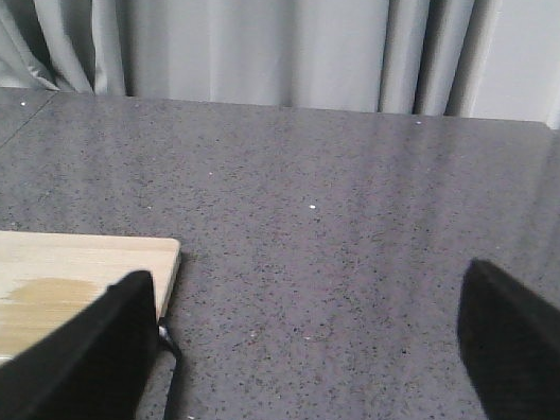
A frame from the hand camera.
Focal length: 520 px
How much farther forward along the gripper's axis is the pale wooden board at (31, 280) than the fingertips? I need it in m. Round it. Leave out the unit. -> 0.22
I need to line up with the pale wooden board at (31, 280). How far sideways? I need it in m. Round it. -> left: 0.19
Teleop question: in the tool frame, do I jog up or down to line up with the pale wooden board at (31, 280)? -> down
